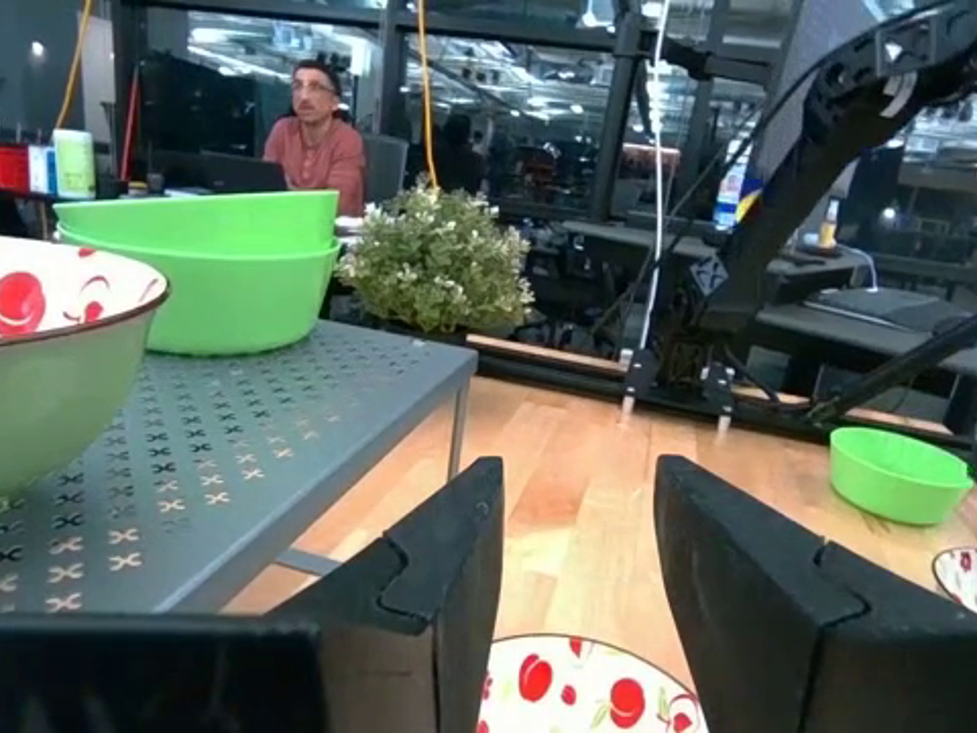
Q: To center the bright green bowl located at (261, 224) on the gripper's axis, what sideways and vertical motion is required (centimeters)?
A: left by 12.2 centimeters and up by 1.8 centimeters
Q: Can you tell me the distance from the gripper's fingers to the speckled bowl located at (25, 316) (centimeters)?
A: 21.5 centimeters
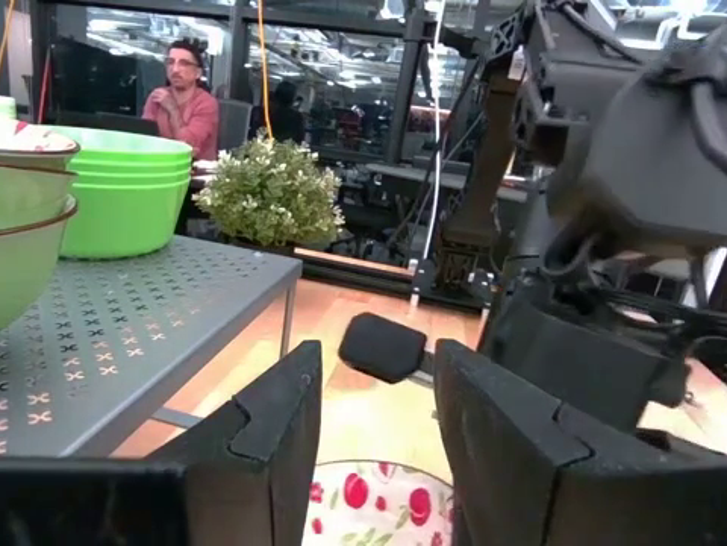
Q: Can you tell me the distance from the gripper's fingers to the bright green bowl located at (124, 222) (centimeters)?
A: 21.8 centimeters
